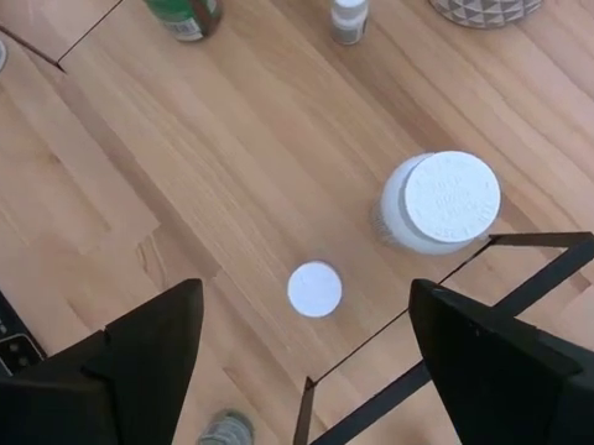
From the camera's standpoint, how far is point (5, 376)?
1.222 ft

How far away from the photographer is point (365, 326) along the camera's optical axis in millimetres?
355

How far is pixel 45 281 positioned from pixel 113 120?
0.201m

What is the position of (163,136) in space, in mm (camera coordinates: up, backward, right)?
(83, -381, -129)

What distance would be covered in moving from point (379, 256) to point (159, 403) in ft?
0.985

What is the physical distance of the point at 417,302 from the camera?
105mm

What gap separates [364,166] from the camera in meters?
0.363

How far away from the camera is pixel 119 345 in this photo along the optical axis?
65 mm

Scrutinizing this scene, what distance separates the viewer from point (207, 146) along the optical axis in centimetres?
37.6

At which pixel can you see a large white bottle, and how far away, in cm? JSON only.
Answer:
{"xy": [439, 202], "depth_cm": 22.5}

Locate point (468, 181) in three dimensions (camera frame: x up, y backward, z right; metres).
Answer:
(0.023, -0.225, 0.094)

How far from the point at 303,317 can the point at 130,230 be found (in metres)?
0.212

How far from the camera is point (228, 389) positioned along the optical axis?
406mm

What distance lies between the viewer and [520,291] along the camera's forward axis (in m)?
0.214

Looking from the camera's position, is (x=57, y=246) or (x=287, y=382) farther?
(x=57, y=246)

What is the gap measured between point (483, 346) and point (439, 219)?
0.155 meters

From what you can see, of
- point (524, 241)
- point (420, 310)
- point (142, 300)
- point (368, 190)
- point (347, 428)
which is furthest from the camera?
point (142, 300)
